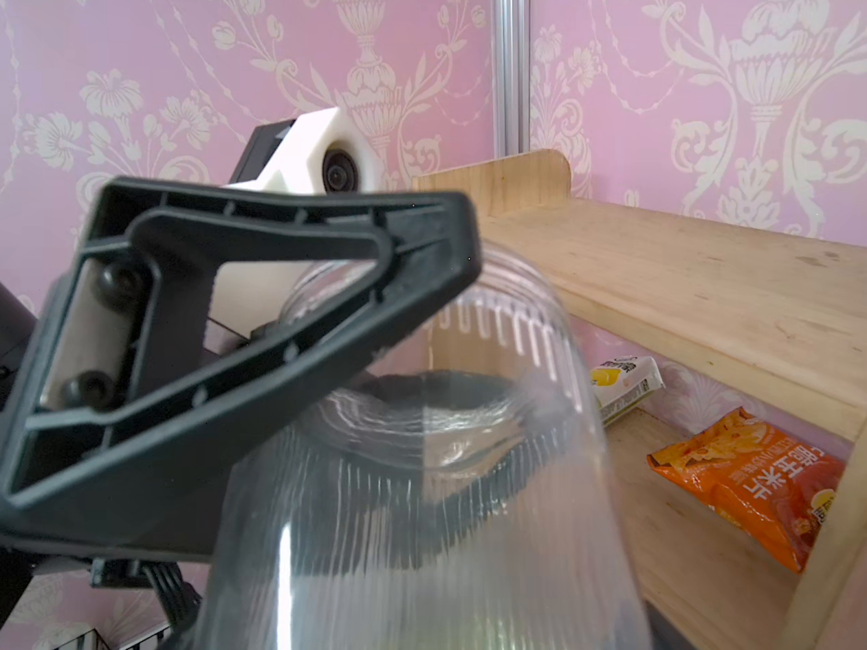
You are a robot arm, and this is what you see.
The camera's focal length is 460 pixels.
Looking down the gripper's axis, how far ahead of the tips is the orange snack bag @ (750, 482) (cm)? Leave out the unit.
23.5
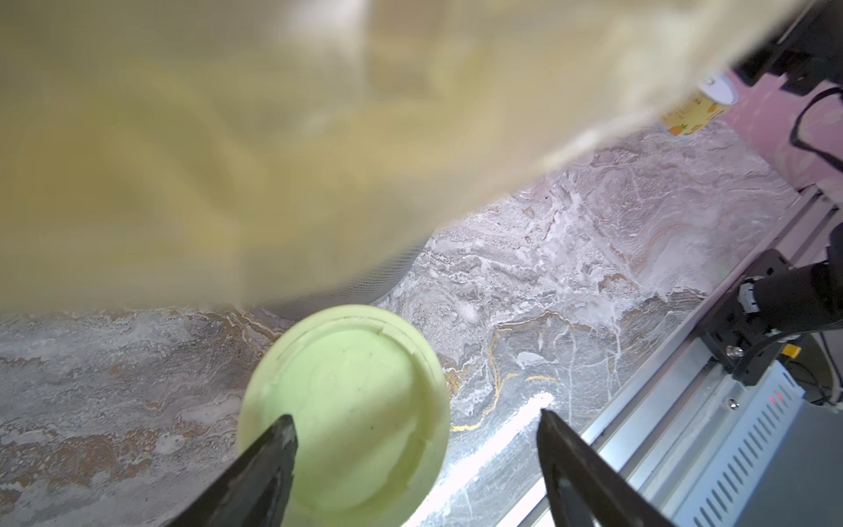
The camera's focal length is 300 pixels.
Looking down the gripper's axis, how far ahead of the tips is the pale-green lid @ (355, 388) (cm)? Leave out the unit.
2.9
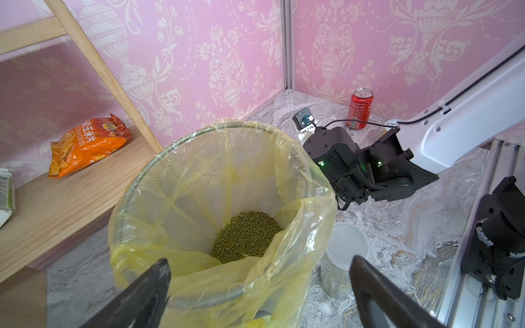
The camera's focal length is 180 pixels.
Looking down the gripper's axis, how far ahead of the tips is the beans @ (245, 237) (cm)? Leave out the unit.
24.1
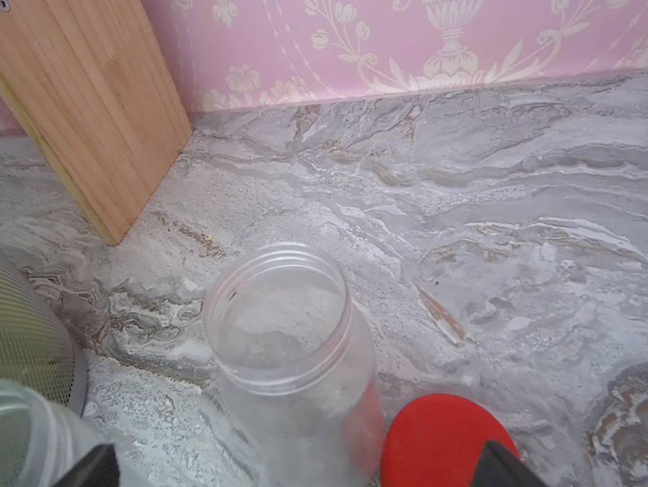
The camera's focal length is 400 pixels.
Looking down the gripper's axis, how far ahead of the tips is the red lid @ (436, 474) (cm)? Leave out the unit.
6.6
